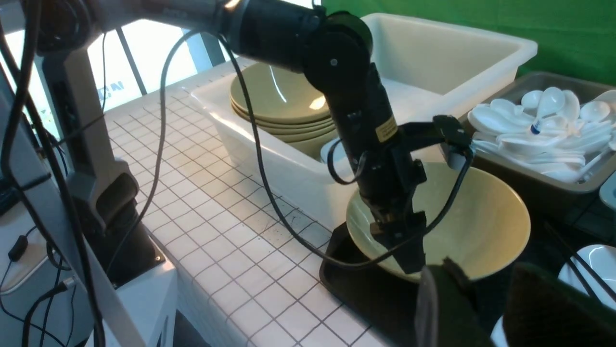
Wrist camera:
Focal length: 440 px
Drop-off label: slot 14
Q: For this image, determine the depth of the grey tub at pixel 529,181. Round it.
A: 60 centimeters
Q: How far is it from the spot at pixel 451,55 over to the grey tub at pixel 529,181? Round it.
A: 40 centimeters
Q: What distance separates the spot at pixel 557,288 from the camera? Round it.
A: 10 centimeters
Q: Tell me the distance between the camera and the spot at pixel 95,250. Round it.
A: 58 centimeters
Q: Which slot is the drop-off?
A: Slot 14
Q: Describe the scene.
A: A robot arm reaches over a white tiled table with dishes on it. A large white tub holds a stack of dishes, and a metal tray beside it is full of white spoons. There is a green backdrop behind them, and a dark gripper shows at the bottom edge.
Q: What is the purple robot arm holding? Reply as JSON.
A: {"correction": "The robot arm is black, not purple.", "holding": "a cream-coloured plate or shallow bowl"}
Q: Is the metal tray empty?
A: No, it holds white spoons.
